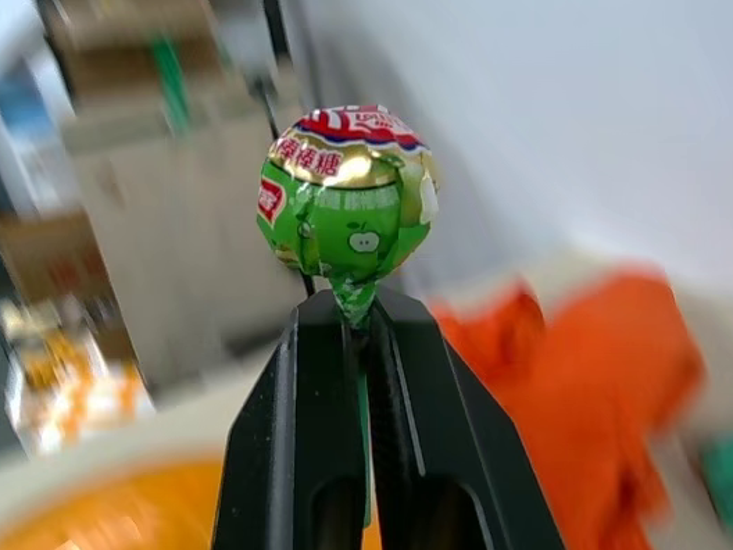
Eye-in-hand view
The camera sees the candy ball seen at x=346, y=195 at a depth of 7.3 centimetres.
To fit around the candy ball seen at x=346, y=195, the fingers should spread 2.6 centimetres.
